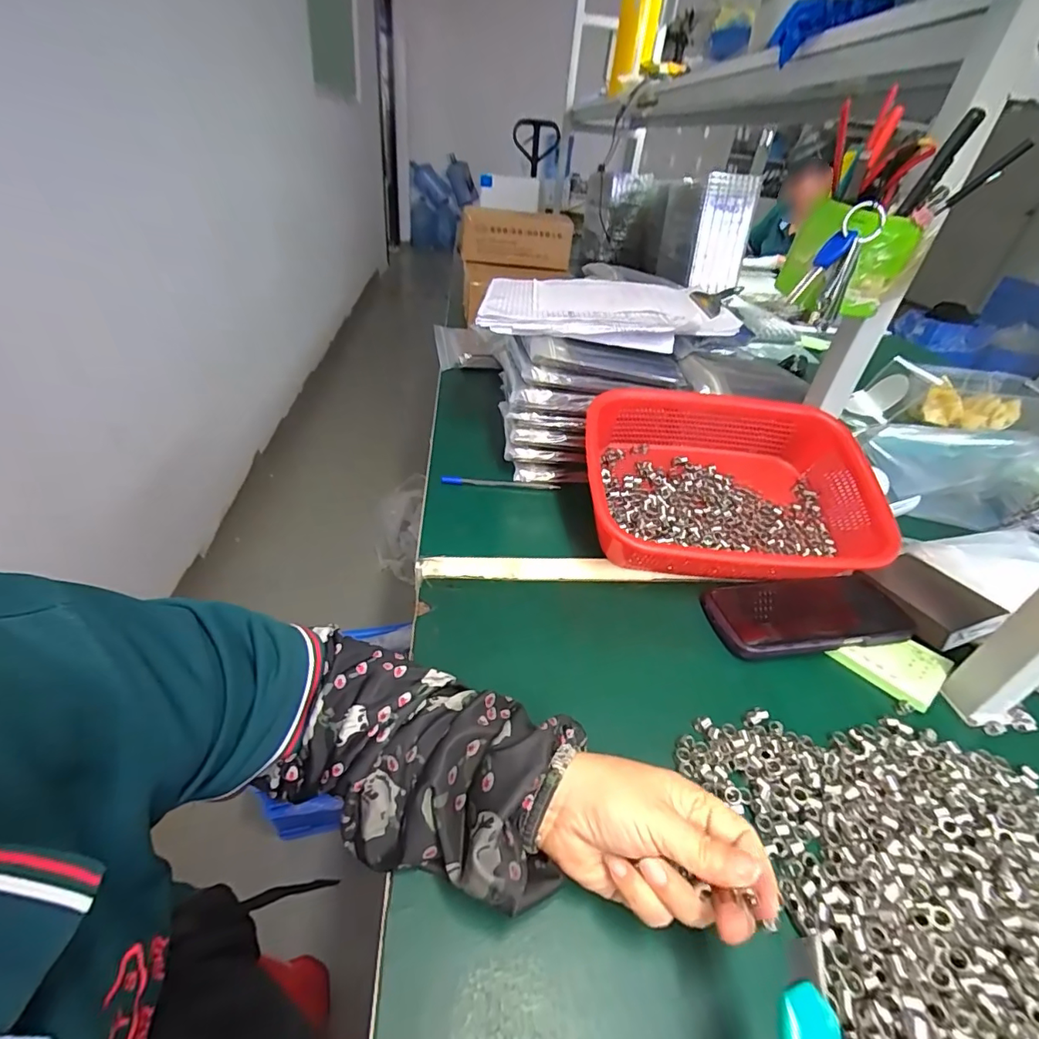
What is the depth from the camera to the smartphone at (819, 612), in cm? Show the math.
Opposite edges: (711, 627), (902, 609)
Real span parallel to the image plane ≈ 17.0 cm
Span in the image = sqrt((902 - 711)^2 + (627 - 609)^2) = 192 px
Focal length ≈ 500 px
Depth = focal length * real span / span in the image = 500 * 17.0 / 192 = 44.3 cm
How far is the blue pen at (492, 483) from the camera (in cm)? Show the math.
Opposite edges: (439, 480), (559, 487)
Real span parallel to the image plane ≈ 14.4 cm
Span in the image = sqrt((559 - 439)^2 + (487 - 480)^2) = 120 px
Depth = focal length * real span / span in the image = 500 * 14.4 / 120 = 60.0 cm
